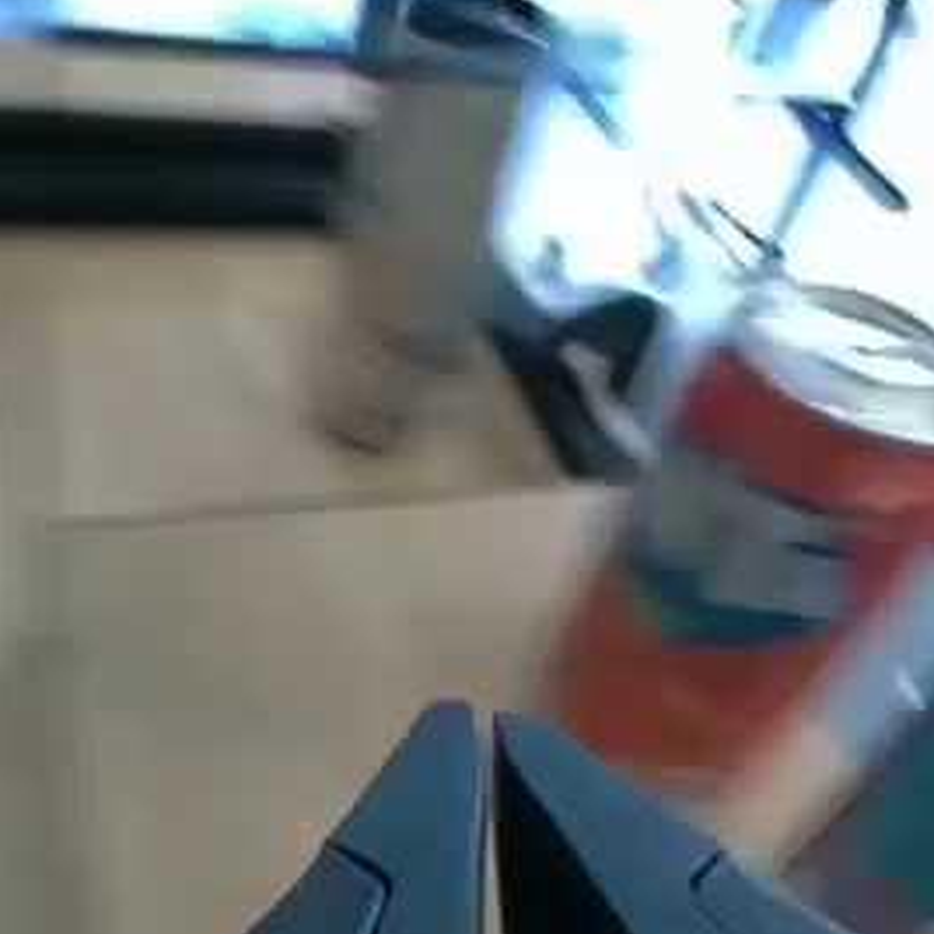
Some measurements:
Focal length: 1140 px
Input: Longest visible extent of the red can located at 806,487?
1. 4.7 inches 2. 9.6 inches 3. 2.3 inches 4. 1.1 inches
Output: 1
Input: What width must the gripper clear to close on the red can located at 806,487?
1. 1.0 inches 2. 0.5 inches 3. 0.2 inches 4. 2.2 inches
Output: 4
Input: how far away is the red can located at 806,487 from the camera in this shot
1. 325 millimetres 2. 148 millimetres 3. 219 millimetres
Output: 3
